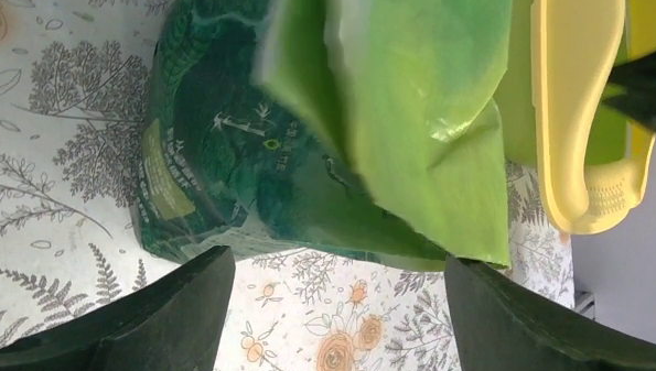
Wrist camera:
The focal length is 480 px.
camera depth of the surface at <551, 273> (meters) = 0.65
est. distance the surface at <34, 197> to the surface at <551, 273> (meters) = 0.62
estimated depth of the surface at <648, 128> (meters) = 0.47
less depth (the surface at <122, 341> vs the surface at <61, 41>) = surface at <122, 341>
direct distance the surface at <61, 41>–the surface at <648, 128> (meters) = 0.51
